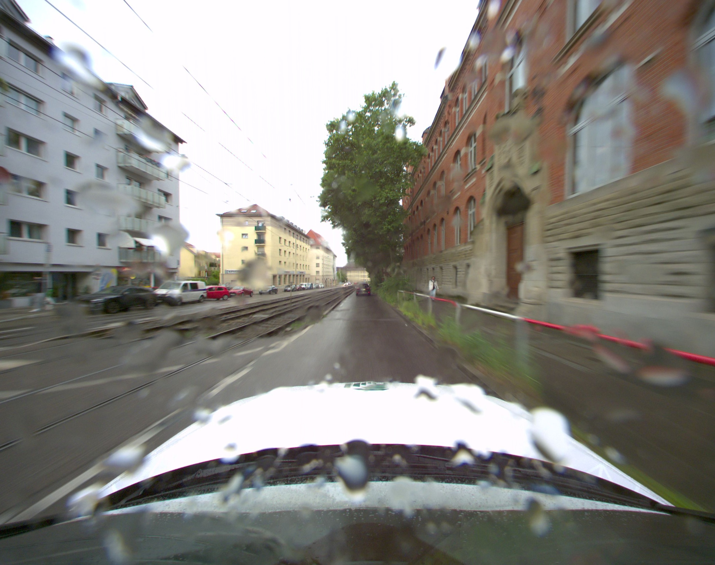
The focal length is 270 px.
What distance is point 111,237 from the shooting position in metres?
22.3

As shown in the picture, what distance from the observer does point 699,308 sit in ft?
15.0

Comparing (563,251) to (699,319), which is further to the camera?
(563,251)

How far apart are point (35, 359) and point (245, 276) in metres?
54.2

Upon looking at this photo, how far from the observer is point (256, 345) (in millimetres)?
6604

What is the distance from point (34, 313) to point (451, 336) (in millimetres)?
20300

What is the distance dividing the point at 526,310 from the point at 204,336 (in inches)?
408

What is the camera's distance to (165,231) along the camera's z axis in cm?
2827

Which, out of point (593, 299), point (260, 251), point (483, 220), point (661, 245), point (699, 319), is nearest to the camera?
point (699, 319)

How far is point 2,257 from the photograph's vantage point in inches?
618

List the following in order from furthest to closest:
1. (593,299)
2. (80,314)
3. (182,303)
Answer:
(182,303) → (80,314) → (593,299)

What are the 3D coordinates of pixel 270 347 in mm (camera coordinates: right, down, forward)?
(-2225, 1594, 6461)

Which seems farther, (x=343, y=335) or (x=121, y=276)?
(x=121, y=276)

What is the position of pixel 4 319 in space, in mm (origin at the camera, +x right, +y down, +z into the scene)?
(-16521, 1739, 12342)

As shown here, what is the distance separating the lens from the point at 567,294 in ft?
24.8

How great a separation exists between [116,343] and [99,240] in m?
21.8

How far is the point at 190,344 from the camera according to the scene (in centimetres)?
681

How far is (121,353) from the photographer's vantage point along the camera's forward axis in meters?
6.01

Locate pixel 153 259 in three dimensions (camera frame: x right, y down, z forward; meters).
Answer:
(-19.61, -1.96, 25.07)

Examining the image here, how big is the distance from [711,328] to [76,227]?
3107cm

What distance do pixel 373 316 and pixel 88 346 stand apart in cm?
931

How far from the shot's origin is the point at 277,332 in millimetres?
9332

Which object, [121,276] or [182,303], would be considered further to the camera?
[121,276]
